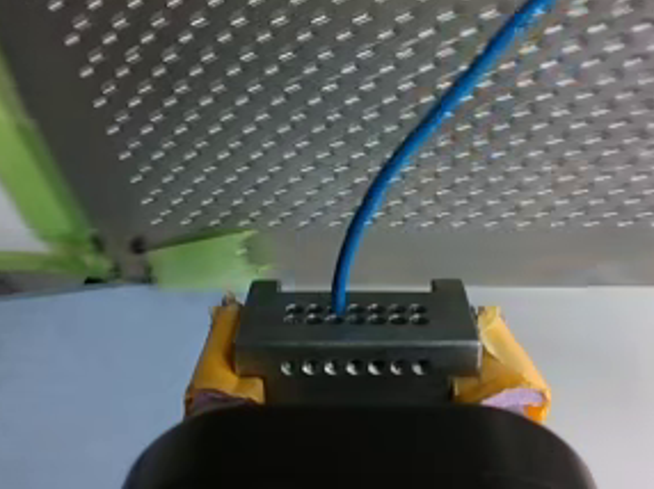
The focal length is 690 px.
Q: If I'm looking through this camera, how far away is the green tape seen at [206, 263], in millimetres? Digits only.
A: 479
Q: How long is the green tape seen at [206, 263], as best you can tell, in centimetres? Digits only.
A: 7.7
